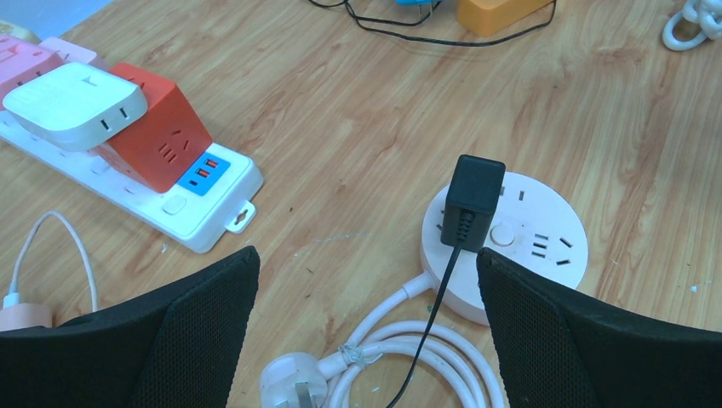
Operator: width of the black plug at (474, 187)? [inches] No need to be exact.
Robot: Probably around 1in.
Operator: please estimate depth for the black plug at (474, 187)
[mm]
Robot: Somewhere near 193mm.
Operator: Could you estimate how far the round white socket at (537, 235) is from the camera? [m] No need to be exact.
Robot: That's 0.23m.
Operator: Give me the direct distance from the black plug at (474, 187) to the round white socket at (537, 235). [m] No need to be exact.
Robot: About 0.07m, straight-line.
